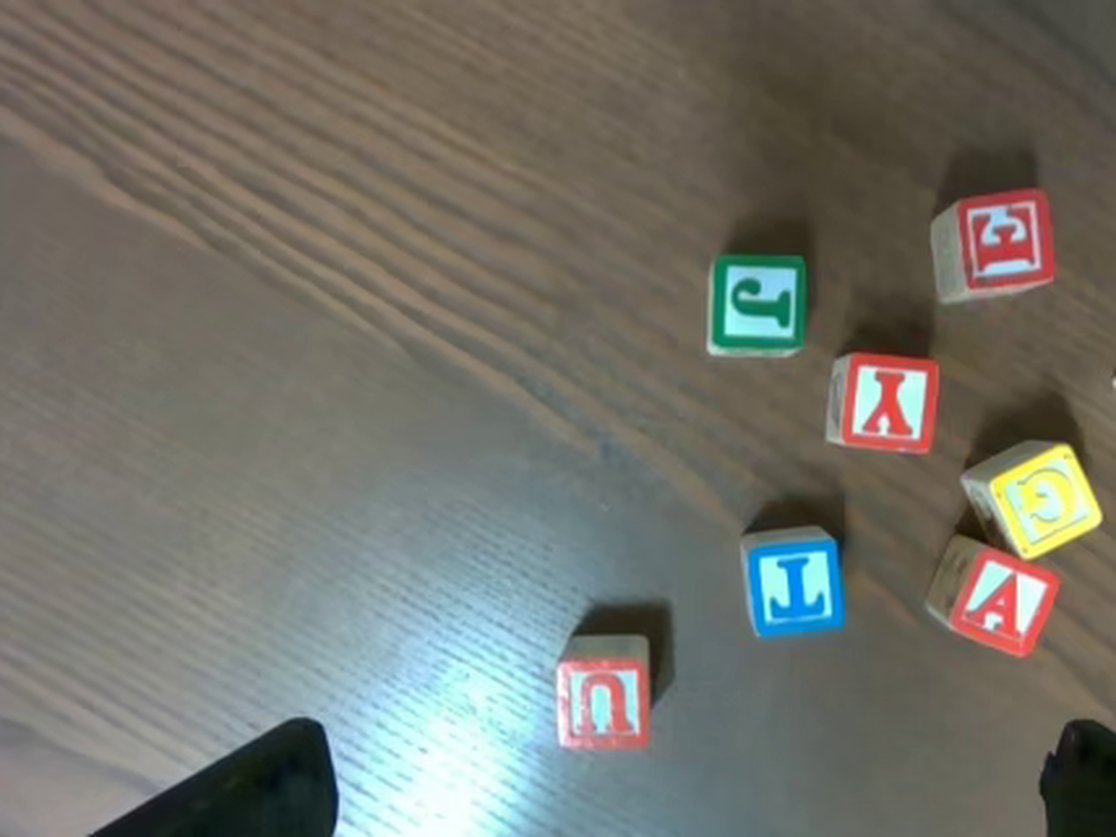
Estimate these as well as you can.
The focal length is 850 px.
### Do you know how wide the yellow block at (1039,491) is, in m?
0.030

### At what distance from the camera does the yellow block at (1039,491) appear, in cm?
28.0

